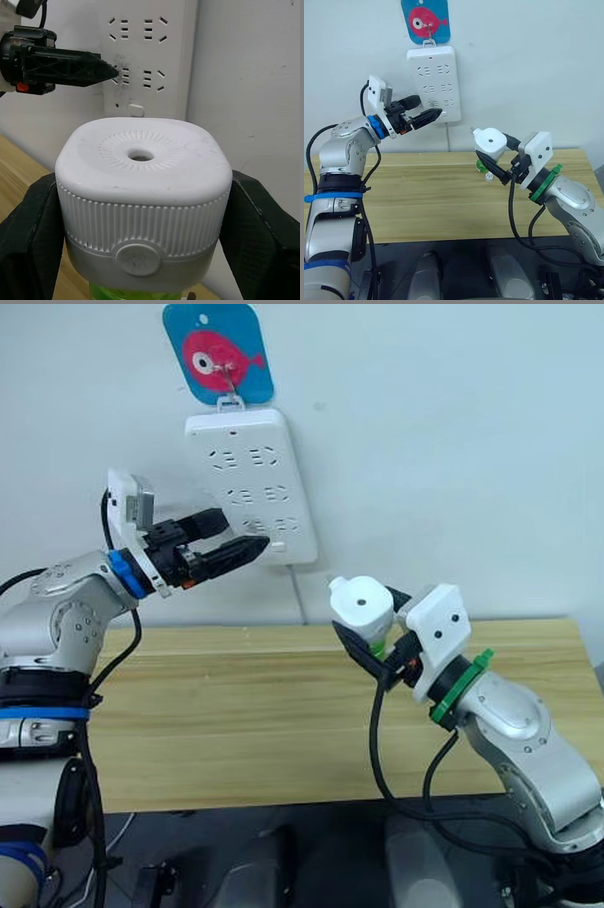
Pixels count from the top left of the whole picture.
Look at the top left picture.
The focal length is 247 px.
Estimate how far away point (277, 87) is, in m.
0.188
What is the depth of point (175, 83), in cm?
22.0
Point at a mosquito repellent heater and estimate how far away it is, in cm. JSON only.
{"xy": [142, 187], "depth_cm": 6.5}
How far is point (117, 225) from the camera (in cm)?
6.7
